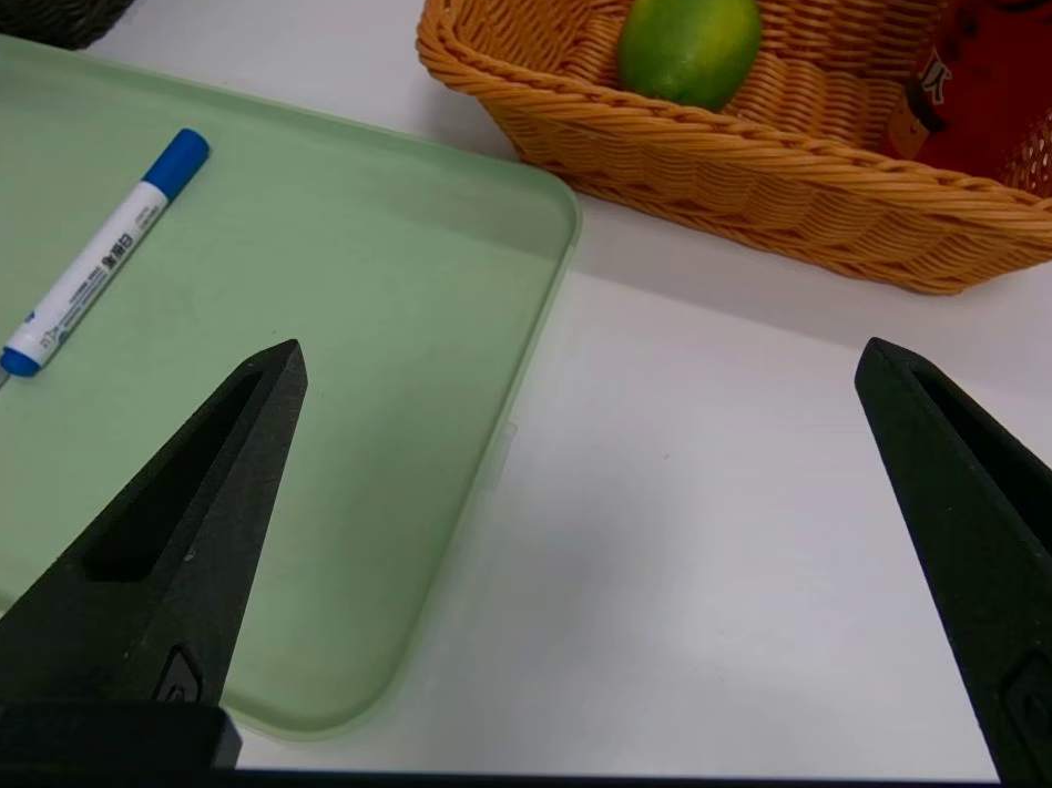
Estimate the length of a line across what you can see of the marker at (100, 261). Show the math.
Real size: about 14.4 cm
Edges: (9, 373), (202, 138)
Apparent size = sqrt((202 - 9)^2 + (373 - 138)^2) = 304 px
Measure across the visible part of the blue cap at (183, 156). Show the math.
Real size: about 3.5 cm
Edges: (158, 188), (200, 136)
Apparent size = sqrt((200 - 158)^2 + (188 - 136)^2) = 67 px
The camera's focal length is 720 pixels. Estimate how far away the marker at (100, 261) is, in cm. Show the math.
Depth = focal length * real size / apparent size = 720 * 14.4 / 304 = 34.1 cm
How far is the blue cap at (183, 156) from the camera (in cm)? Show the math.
Depth = focal length * real size / apparent size = 720 * 3.5 / 67 = 37.6 cm
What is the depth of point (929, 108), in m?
0.307
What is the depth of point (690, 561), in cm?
27.6
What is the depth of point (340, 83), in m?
0.399
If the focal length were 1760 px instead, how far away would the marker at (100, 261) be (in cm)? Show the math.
Depth = focal length * real size / apparent size = 1760 * 14.4 / 304 = 83.4 cm
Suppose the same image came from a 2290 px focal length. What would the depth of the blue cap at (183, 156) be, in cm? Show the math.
Depth = focal length * real size / apparent size = 2290 * 3.5 / 67 = 119.6 cm
